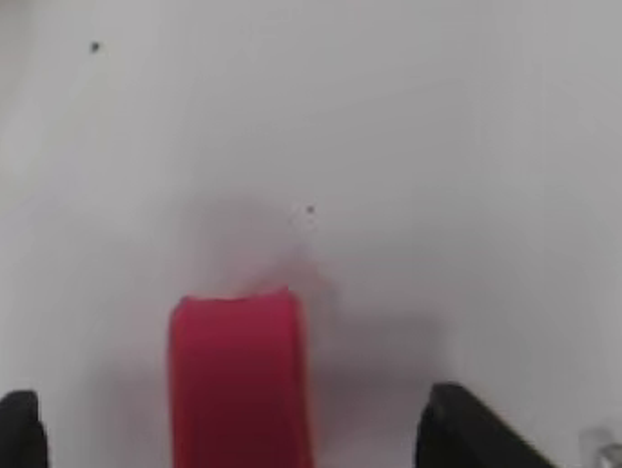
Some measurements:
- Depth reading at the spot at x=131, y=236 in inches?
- 6 inches
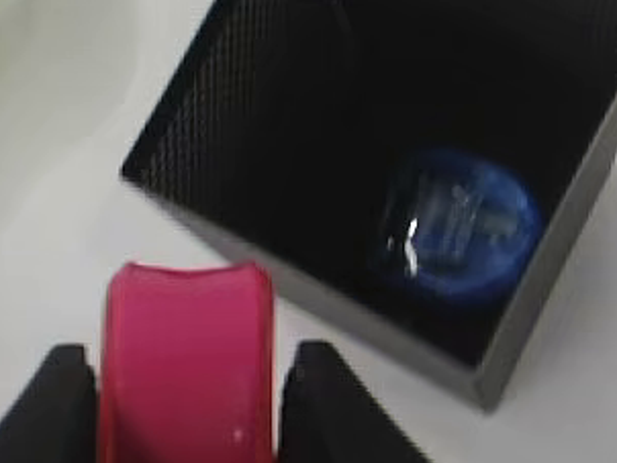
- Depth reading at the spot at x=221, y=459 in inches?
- 4 inches
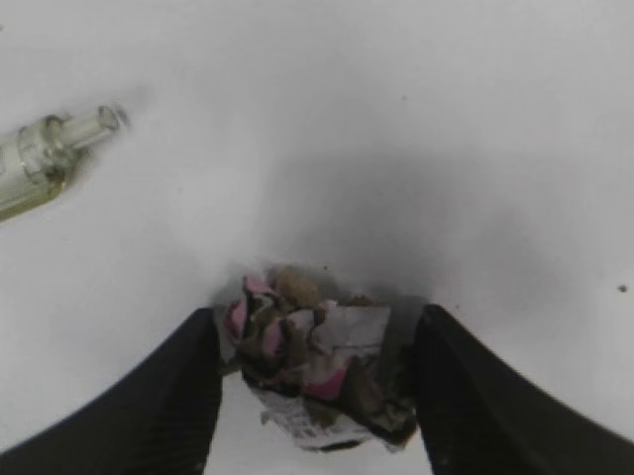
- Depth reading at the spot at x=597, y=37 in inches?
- 4 inches
